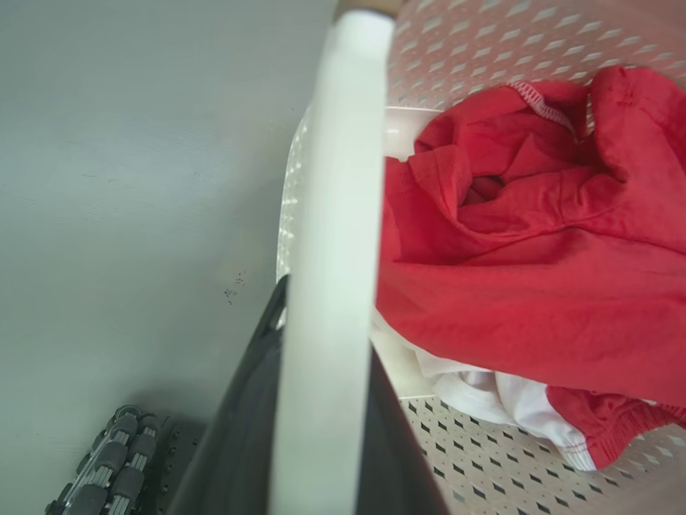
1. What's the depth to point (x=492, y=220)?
17.3 cm.
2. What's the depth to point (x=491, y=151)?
19.6 cm.
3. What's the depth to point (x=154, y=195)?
29.8 cm.
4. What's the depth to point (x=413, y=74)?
18.2 cm.
